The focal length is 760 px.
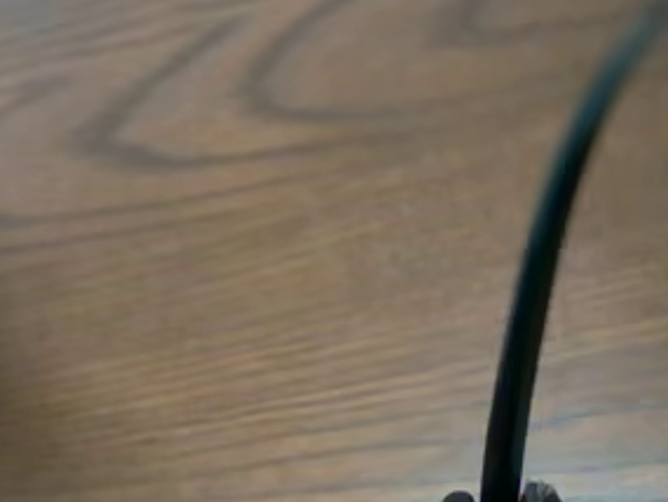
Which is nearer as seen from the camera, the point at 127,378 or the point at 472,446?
the point at 472,446

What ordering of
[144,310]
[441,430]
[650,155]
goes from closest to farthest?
[650,155] → [441,430] → [144,310]

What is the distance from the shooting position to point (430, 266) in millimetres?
364

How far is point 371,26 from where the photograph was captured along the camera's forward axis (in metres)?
0.384

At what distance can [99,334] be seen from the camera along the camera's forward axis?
0.427 metres

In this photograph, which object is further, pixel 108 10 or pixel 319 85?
pixel 108 10

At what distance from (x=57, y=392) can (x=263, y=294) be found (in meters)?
0.129

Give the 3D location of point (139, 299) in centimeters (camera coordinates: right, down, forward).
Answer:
(-9.8, 2.6, 42.0)

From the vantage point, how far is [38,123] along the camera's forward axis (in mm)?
451

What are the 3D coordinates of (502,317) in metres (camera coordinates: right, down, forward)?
(0.079, 0.031, 0.347)

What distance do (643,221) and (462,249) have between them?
0.279ft

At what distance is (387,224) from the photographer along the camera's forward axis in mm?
373

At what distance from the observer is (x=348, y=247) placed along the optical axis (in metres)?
0.380

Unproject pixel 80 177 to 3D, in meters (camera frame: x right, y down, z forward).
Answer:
(-0.130, -0.038, 0.439)

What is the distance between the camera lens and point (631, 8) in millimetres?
337

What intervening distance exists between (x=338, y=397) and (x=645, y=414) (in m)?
0.147

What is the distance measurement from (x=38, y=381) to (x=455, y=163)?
0.252 m

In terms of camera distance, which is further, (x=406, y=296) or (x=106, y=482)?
(x=106, y=482)

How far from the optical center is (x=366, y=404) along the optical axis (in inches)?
14.56

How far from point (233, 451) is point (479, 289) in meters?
0.150

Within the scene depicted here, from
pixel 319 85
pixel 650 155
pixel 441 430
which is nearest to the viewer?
pixel 650 155

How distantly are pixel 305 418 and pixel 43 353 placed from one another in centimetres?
15.3

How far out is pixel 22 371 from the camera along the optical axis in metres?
0.443
